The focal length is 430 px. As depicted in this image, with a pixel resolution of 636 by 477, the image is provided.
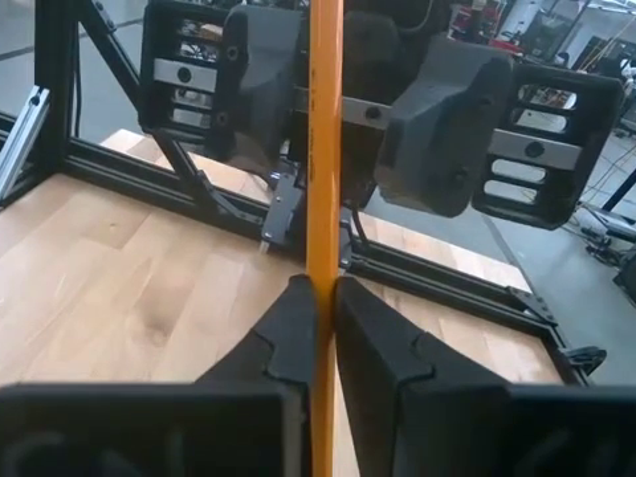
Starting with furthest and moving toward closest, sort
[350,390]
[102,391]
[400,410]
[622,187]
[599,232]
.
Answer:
1. [622,187]
2. [599,232]
3. [350,390]
4. [400,410]
5. [102,391]

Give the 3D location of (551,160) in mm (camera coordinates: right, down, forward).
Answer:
(90, -30, 174)

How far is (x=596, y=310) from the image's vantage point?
9.384 feet

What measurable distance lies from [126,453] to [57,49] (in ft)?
1.851

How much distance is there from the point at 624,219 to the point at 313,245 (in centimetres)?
458.5

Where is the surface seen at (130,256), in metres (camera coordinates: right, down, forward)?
(-0.211, 0.020, 0.467)

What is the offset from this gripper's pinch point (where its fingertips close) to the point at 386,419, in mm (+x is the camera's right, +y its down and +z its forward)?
(10, 10, -42)

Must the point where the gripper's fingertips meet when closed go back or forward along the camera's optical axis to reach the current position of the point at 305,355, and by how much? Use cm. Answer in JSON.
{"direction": "back", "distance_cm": 4.3}

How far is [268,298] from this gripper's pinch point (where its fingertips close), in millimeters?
396

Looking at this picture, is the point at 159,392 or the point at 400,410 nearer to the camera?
the point at 159,392

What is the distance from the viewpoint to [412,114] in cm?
15.1

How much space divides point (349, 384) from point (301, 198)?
555 millimetres

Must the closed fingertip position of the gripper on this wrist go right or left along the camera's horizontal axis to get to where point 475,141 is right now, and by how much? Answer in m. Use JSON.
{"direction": "right", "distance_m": 0.054}

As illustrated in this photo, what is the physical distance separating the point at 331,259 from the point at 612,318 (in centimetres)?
332.7

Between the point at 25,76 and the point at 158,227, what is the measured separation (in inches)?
103.72

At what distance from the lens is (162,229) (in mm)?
526

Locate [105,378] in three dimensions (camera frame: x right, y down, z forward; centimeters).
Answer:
(-17.7, 11.6, 34.2)

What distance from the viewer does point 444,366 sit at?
6.5 cm

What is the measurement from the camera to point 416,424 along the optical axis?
0.188ft

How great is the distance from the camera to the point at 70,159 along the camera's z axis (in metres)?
0.544

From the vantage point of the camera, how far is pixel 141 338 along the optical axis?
15.19 inches

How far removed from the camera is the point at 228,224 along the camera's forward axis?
1.880 feet

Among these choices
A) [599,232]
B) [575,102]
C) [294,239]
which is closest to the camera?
[575,102]

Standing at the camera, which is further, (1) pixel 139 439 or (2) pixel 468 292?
(2) pixel 468 292

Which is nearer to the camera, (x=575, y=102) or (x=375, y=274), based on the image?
(x=575, y=102)

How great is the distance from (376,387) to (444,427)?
0.021 metres

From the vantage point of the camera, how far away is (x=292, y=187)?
65.7 cm
